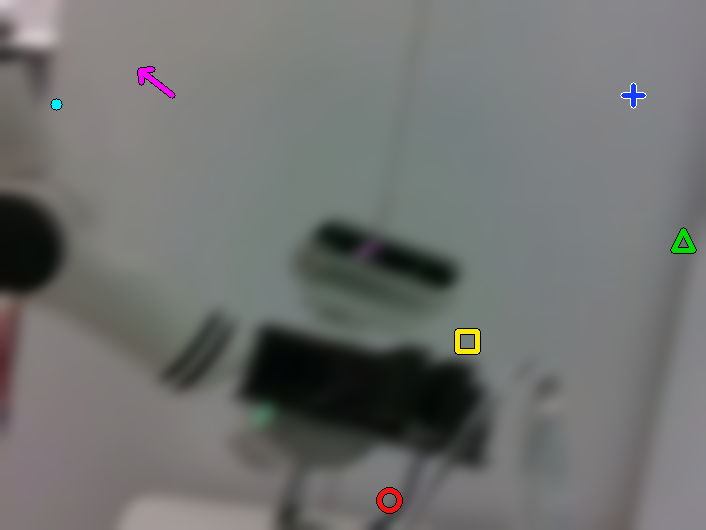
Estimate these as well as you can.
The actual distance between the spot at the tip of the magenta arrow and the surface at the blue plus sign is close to 0.568 m.
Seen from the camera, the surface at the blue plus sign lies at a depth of 0.803 m.
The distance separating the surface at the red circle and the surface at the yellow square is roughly 0.218 m.
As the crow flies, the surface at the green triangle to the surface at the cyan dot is 0.737 m.
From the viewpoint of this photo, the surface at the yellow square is 0.818 m away.
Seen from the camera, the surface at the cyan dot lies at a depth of 0.723 m.
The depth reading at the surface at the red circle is 0.828 m.
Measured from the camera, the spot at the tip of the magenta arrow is 0.729 m away.
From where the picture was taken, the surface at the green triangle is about 0.819 m away.
